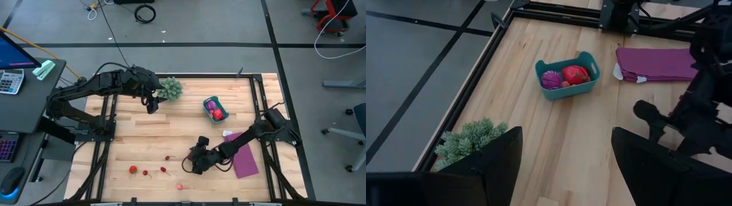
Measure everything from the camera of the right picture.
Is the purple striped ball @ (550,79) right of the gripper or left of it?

left

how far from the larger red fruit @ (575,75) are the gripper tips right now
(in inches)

14.8

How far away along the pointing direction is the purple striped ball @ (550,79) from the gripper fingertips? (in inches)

14.2

